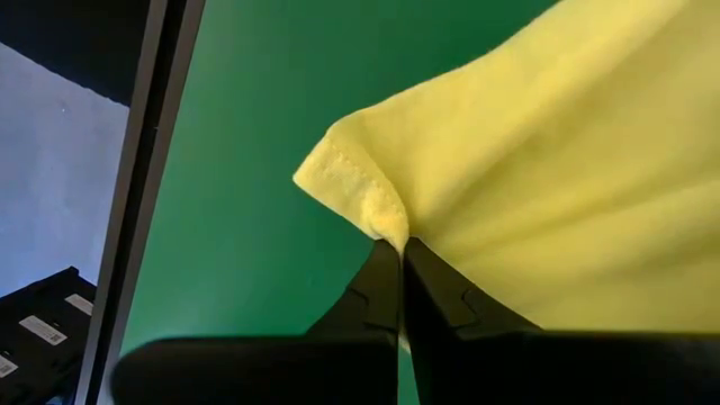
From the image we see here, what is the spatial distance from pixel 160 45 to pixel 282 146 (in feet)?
0.179

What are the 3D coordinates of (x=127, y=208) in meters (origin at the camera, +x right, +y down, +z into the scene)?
(-0.094, 0.002, 0.147)

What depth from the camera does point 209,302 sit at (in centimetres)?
14.8

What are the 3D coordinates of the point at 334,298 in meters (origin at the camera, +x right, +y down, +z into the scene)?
(-0.009, 0.034, 0.132)

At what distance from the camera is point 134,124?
0.440ft

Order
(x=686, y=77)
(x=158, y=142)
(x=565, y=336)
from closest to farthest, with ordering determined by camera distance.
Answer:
(x=565, y=336), (x=686, y=77), (x=158, y=142)

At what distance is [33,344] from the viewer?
307mm

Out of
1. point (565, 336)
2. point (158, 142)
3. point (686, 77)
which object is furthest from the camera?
point (158, 142)

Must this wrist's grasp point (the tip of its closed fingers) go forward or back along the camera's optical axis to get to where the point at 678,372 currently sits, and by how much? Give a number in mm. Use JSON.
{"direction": "back", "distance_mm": 74}

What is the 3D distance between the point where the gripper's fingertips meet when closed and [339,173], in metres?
0.034

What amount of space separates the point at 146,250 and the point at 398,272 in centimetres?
11.7

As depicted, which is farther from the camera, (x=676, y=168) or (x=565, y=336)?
(x=676, y=168)

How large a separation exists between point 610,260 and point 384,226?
0.225 ft

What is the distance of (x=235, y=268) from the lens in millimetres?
139

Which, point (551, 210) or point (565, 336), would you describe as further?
point (551, 210)

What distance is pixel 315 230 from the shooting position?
126 mm

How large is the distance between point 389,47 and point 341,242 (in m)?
0.063

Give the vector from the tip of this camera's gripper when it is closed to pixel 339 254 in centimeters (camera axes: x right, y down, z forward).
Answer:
(-1.8, -0.1, 1.7)

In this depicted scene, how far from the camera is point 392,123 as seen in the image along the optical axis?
11.0cm

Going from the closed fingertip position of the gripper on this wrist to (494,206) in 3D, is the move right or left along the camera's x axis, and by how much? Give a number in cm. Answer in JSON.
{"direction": "right", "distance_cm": 3.0}

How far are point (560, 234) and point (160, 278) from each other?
151mm

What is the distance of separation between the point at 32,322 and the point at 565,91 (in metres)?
0.444

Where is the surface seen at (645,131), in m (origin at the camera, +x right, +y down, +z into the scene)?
(0.078, -0.020, 0.100)

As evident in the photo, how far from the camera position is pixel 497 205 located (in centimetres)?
11.2

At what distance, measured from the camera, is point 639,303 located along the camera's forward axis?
0.111 m

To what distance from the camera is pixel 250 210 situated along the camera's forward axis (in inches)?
5.13

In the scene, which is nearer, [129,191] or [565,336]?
[565,336]
